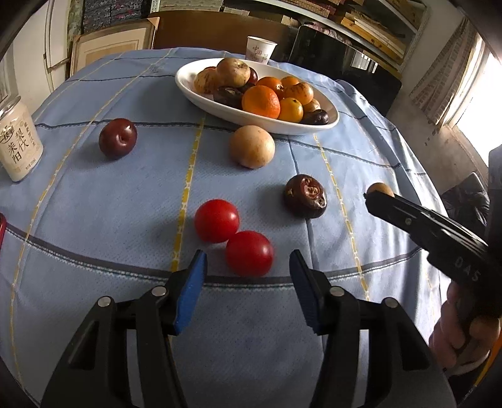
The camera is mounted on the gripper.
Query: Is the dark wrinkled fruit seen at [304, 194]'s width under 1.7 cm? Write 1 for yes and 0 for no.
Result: 0
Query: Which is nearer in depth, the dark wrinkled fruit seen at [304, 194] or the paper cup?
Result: The dark wrinkled fruit
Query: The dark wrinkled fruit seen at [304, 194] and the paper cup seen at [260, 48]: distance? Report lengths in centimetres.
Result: About 39.6 cm
